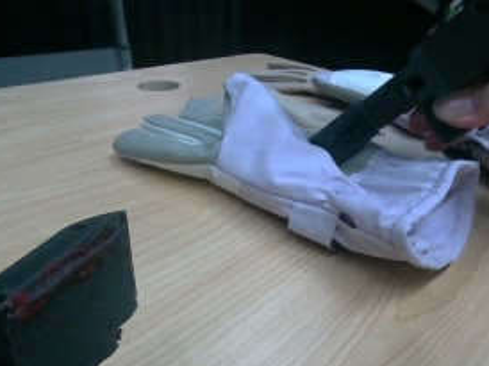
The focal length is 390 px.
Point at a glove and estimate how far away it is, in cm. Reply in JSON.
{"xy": [386, 209], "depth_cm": 18.3}
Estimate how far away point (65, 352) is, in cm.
6.5
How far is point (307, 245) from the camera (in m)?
0.217
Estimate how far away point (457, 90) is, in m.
0.200
